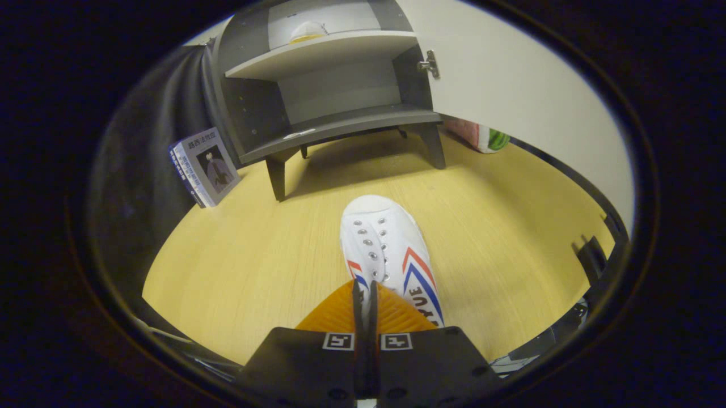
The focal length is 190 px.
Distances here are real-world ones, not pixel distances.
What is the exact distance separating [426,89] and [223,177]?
24.36 inches

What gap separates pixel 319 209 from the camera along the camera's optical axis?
301mm

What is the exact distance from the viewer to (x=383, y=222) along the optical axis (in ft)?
0.653

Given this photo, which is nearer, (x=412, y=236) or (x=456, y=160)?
(x=412, y=236)

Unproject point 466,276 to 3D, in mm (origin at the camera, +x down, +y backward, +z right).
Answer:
(78, -162, 102)

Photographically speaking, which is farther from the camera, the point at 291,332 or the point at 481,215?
the point at 481,215

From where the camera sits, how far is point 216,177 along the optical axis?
424 millimetres

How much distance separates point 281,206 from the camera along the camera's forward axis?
13.17 inches

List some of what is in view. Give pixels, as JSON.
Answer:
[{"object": "white sneaker", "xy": [385, 250]}, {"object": "grey shoe cabinet", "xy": [334, 122]}, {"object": "book", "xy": [205, 166]}]

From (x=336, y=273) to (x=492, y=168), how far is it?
36.7 centimetres

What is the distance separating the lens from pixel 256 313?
0.524 ft

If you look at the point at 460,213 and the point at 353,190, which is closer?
the point at 460,213

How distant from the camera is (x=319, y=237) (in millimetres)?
248

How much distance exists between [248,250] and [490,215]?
1.220 feet

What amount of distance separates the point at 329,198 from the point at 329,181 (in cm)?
7.0

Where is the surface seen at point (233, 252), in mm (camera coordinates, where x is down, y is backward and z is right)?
(80, -251, -228)

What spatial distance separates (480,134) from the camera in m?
0.362

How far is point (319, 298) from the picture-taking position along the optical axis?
6.79 inches
